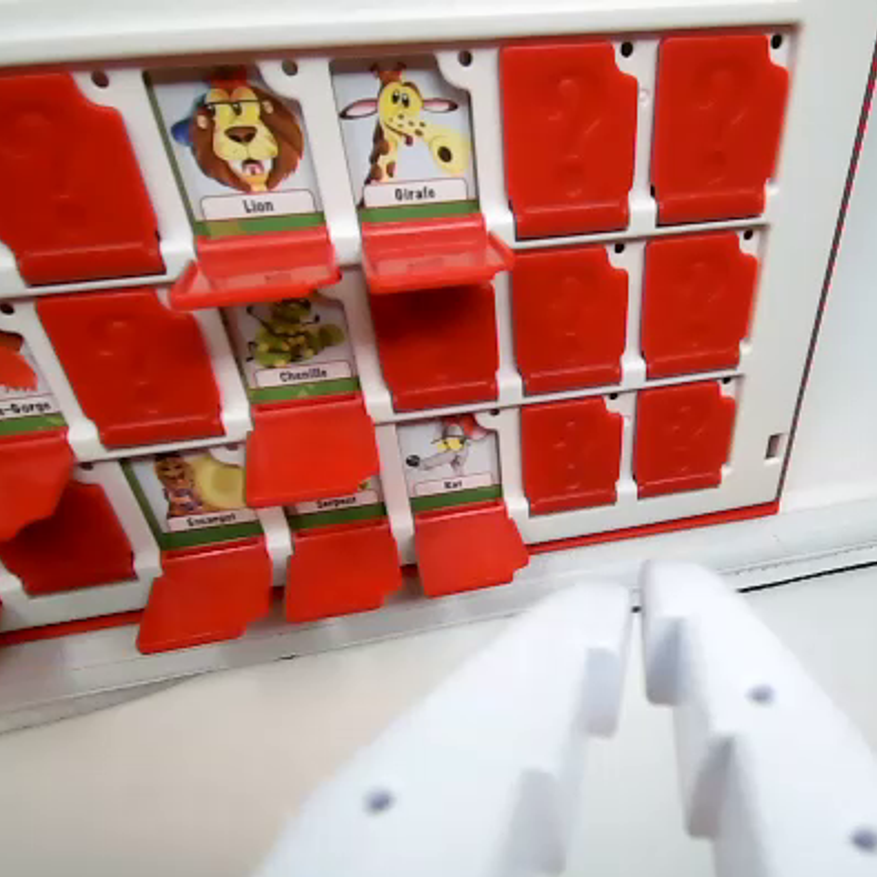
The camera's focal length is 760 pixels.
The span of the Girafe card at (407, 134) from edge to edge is one inch.
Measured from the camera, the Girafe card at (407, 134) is six inches away.
